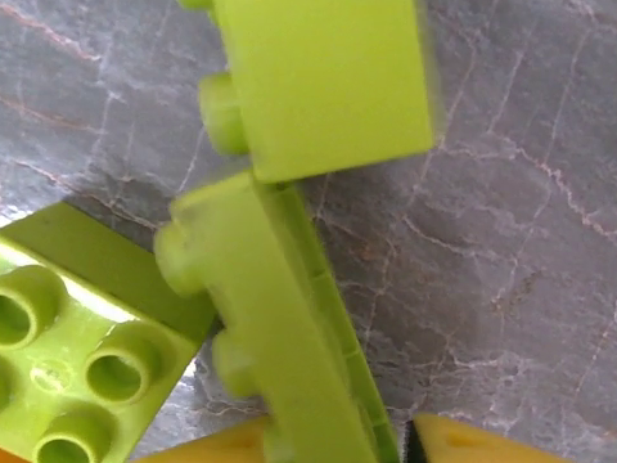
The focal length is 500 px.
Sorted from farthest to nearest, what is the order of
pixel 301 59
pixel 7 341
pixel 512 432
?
pixel 512 432 > pixel 7 341 > pixel 301 59

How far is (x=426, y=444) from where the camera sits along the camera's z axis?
0.075m

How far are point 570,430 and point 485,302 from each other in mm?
35

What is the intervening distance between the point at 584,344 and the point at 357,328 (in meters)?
0.044

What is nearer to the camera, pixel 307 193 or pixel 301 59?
pixel 301 59

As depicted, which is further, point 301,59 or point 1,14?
point 1,14

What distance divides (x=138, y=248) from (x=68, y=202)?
1.4 cm

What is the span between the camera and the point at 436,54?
79 mm

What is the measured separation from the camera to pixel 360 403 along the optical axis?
0.070m

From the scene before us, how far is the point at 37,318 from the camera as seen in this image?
6.9 centimetres

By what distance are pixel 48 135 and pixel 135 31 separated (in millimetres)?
22

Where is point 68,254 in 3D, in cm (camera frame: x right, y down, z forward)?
(-3.4, 0.3, 7.5)

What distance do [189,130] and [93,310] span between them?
31 millimetres

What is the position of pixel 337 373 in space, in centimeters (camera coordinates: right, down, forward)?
(0.4, 1.8, 6.1)

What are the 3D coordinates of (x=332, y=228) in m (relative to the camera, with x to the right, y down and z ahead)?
(0.004, -0.001, 0.087)

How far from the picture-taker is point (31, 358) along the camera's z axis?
0.244ft

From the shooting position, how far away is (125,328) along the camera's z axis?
0.072 meters

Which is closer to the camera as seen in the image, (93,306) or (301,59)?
(301,59)

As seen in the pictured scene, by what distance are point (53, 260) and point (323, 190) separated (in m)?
0.041

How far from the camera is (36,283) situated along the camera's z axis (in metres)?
0.070

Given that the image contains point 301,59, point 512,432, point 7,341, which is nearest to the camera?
point 301,59

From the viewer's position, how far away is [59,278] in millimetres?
72

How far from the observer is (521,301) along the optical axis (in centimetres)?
9.0
